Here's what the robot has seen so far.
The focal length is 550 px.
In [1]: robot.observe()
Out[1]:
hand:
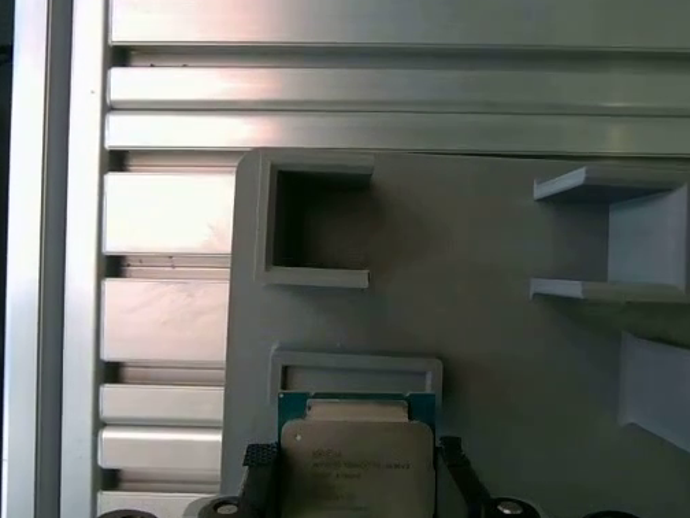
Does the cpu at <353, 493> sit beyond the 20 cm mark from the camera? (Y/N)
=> N
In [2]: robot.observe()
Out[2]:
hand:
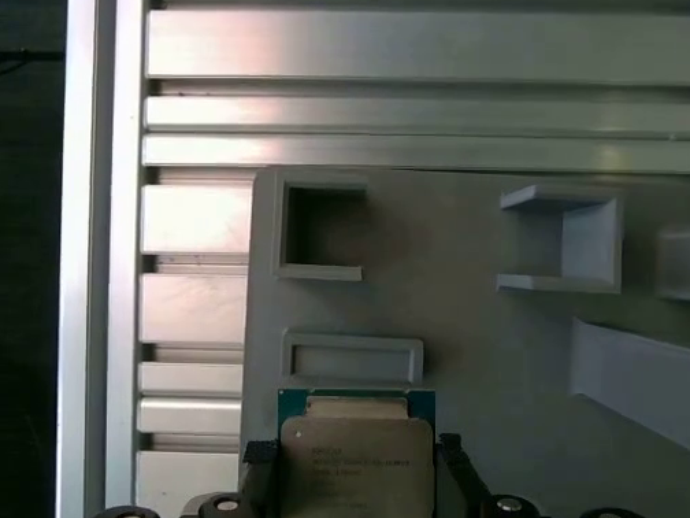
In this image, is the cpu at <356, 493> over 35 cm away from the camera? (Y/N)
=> N
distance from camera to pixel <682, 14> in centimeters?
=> 24.8 cm
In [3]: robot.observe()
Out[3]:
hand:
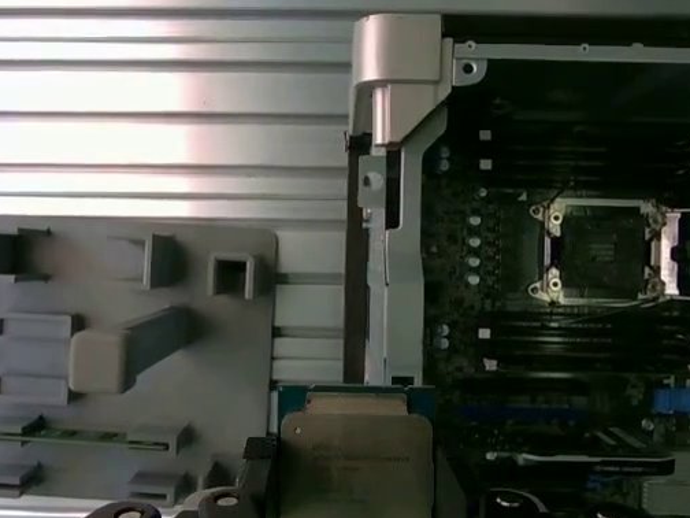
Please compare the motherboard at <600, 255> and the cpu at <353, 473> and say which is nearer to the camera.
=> the cpu
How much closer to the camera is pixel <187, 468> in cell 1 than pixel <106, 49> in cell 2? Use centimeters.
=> 3.9 cm
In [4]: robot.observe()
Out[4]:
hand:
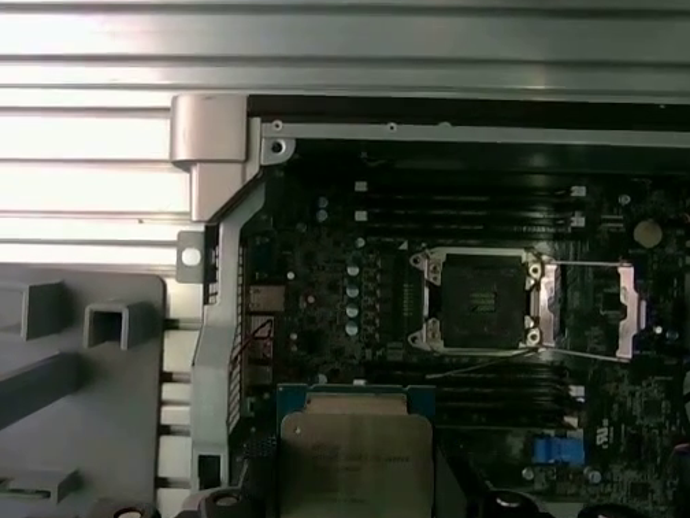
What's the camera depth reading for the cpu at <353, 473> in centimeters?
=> 15.2 cm
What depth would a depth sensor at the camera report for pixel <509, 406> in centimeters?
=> 38.7 cm
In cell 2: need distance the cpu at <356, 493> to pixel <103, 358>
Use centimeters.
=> 14.7 cm
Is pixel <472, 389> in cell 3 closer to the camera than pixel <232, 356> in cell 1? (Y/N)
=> N
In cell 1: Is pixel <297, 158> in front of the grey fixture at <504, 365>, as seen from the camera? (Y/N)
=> Y
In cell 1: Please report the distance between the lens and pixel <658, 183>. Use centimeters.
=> 16.1 cm
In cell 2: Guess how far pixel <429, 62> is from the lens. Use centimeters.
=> 24.3 cm
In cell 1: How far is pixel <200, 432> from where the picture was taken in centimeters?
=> 20.3 cm
